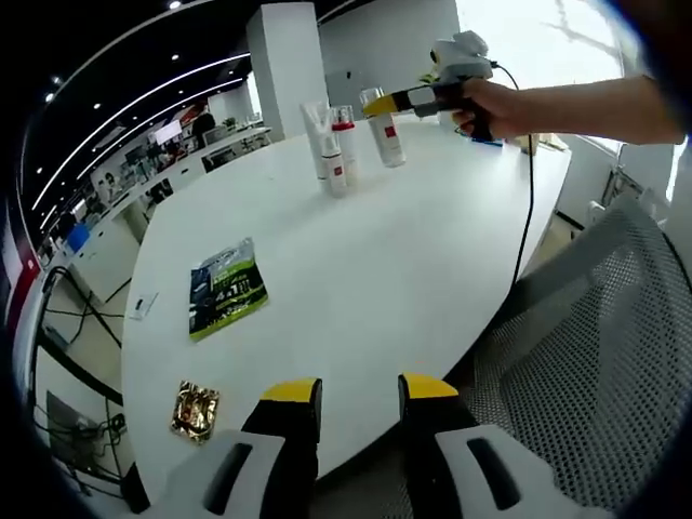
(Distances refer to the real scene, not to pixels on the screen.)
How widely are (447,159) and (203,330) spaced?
627mm

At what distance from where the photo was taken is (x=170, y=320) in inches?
9.03

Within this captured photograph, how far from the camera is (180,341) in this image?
0.674ft

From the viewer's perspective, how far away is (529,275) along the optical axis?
0.723 ft

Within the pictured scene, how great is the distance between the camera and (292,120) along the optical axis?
7.104 feet

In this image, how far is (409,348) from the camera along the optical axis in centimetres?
18.4

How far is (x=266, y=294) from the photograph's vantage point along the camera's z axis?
24.4 cm

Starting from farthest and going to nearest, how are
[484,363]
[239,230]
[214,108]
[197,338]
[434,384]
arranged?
[214,108] > [239,230] > [197,338] > [484,363] > [434,384]

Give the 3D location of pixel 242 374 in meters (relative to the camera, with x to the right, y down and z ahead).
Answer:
(-0.105, 0.093, 0.178)

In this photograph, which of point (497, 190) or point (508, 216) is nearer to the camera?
point (508, 216)

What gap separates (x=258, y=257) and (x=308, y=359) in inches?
6.83

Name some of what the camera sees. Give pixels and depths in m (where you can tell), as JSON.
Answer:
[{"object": "tube", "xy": [319, 131], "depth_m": 0.329}, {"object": "green packet", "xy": [226, 289], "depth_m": 0.258}, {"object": "grey mesh chair", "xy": [573, 367]}, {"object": "small gold packet", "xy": [194, 409], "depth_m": 0.147}]

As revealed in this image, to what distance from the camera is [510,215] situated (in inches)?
12.17

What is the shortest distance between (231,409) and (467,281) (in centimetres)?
26.5

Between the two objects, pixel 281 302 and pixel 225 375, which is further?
pixel 281 302

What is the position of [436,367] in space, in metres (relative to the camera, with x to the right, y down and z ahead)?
(0.065, 0.076, 0.168)

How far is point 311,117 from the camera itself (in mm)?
313

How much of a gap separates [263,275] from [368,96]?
273 mm
